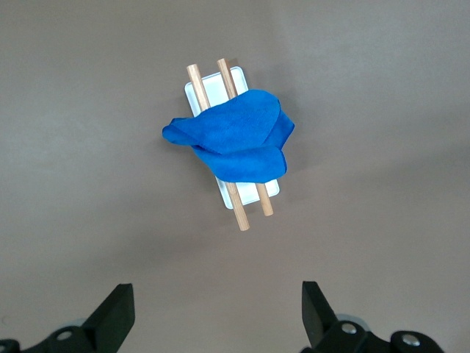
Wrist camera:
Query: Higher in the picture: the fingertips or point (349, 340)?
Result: the fingertips
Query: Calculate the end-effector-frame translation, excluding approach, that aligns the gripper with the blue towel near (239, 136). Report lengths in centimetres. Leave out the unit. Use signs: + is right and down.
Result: (+1, -10)
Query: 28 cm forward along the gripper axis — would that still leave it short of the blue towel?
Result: no
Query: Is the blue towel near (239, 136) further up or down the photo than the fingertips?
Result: up
